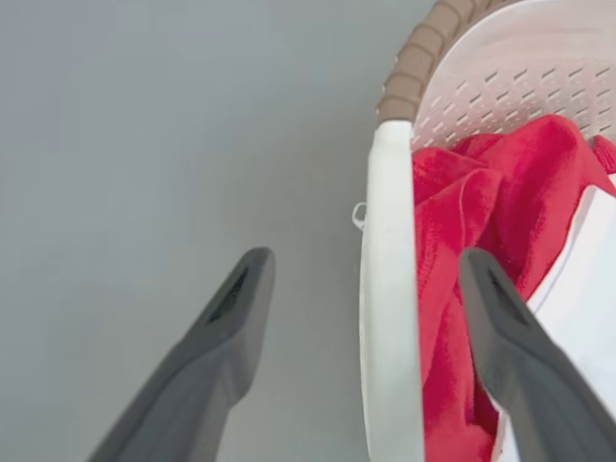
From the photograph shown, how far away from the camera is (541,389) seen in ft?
0.22

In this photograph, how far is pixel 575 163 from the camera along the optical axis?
0.17m

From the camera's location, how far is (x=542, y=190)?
6.58 inches

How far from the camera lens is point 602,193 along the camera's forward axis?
0.16m

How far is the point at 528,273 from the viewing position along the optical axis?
0.16m

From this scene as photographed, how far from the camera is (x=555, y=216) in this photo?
0.16m

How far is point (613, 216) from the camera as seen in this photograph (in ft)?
0.54

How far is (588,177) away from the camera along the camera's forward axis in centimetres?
16.7
